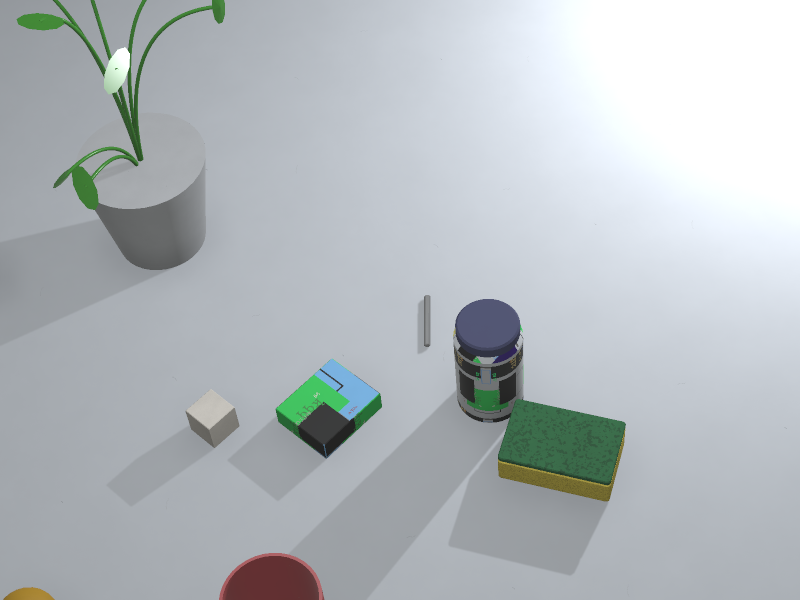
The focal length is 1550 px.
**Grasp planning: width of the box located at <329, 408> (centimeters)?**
About 9 centimetres.

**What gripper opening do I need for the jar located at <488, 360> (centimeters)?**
About 7 centimetres.

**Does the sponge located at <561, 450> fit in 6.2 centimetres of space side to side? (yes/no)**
No.

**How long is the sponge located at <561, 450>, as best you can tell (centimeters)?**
About 11 centimetres.

